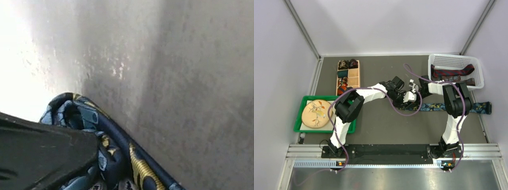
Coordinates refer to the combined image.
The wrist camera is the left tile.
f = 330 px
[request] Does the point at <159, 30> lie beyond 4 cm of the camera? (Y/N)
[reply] Y
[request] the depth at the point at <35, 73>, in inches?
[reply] It's roughly 7.0 in from the lens.
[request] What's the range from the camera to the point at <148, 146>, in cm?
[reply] It's 12.2 cm away.
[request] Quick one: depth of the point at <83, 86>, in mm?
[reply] Approximately 142 mm.
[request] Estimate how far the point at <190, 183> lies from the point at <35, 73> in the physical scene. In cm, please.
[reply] My estimate is 10.8 cm.
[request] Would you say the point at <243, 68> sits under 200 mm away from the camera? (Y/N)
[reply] Y
